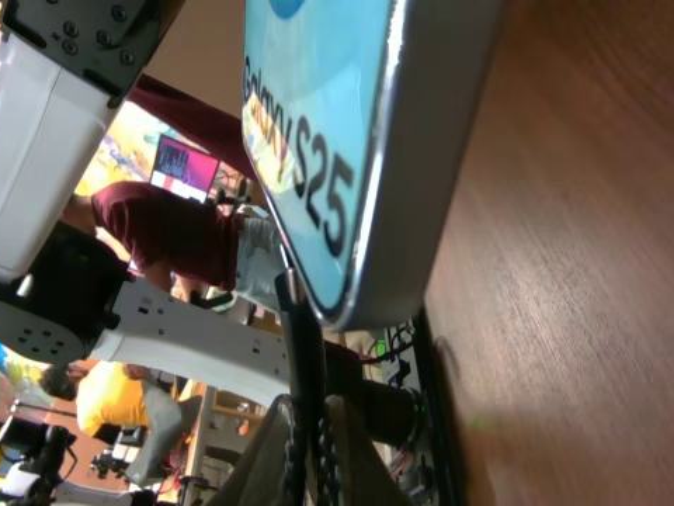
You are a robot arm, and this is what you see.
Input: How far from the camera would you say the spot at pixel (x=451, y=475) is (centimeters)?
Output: around 45.3 centimeters
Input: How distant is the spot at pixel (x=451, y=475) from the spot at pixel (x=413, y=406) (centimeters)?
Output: around 7.4 centimeters
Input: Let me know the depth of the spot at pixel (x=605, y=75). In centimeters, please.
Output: around 45.8 centimeters
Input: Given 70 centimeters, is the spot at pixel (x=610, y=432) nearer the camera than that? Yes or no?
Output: yes
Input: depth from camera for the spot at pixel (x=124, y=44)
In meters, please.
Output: around 0.208 meters
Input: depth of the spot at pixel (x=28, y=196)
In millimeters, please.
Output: around 263 millimeters
